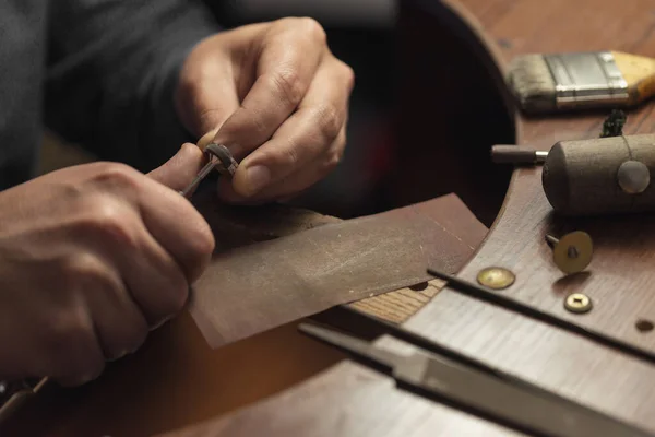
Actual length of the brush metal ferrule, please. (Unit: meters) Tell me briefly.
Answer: About 0.047 m, I think.
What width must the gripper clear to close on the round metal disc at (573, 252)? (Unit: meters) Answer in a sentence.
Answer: I'd say 0.021 m.
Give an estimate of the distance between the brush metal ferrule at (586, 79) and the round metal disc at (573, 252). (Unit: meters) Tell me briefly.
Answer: Just about 0.162 m.
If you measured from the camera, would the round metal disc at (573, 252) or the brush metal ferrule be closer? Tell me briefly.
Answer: Closer: the round metal disc
